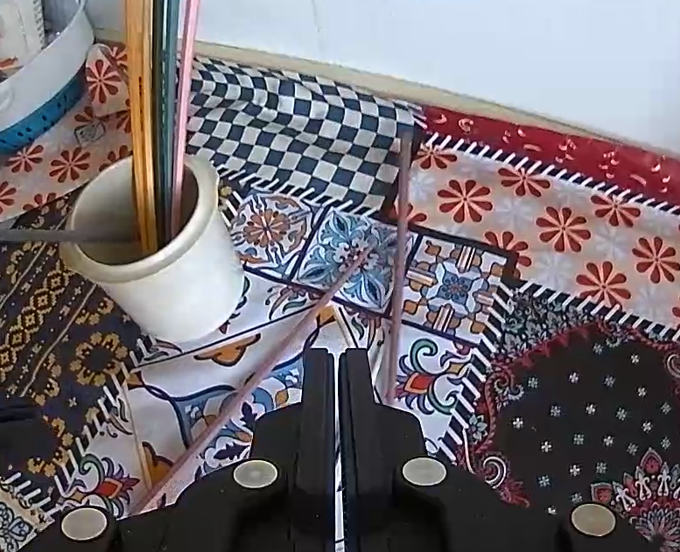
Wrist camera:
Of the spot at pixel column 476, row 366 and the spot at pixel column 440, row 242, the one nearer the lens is the spot at pixel column 476, row 366.
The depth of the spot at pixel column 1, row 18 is 32.9 cm.
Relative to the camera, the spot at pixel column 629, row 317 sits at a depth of 31.5 cm.
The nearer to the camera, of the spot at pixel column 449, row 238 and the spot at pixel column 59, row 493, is the spot at pixel column 59, row 493.
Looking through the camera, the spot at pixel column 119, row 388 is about 32.2 cm away.
